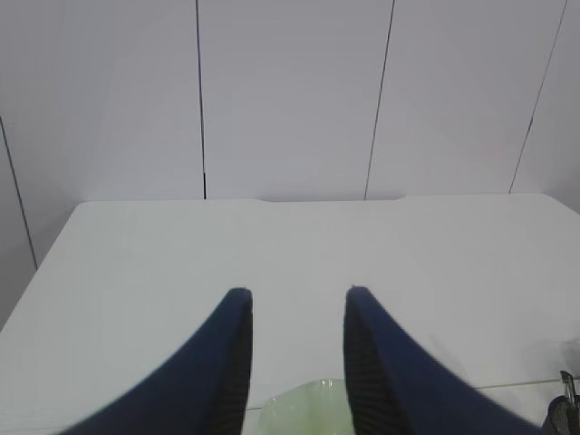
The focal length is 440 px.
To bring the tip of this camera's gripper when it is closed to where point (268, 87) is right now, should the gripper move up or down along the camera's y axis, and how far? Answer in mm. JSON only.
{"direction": "up", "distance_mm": 263}

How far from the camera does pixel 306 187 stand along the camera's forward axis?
1.009 meters

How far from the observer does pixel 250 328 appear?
113 millimetres

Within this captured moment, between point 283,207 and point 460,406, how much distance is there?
0.920m

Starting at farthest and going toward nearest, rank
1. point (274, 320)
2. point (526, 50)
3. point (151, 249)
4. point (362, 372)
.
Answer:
1. point (526, 50)
2. point (151, 249)
3. point (274, 320)
4. point (362, 372)

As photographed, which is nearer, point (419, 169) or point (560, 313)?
point (560, 313)

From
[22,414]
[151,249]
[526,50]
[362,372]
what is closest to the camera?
[362,372]

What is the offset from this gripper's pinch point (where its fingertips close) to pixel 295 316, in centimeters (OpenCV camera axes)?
(0.5, 13.5, 54.4)

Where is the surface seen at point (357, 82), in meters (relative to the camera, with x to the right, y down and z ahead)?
(0.135, -0.241, 0.901)

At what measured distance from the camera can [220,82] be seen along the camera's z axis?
86.5 cm

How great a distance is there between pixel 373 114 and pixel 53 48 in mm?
619

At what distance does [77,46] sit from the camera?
80.4cm

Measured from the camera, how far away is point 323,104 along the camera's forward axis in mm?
914

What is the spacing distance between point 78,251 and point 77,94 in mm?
294

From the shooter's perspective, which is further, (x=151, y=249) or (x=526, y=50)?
(x=526, y=50)

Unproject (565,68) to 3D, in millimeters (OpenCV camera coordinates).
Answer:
(582, -284, 951)

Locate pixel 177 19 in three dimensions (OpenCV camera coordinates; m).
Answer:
(-0.202, -0.327, 0.803)

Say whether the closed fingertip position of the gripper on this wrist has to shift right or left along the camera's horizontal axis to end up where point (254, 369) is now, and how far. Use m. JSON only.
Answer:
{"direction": "left", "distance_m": 0.049}

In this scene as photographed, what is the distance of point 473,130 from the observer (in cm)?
99.2

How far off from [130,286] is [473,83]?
30.48 inches

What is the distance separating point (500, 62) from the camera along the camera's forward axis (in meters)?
0.924

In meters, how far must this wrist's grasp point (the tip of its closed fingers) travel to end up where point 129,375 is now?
0.509

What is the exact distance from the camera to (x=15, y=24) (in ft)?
2.546

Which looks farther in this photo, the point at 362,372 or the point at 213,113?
the point at 213,113

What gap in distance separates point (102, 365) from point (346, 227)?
0.519m

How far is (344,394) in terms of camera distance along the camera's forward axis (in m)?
0.527

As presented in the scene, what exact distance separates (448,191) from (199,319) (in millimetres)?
687
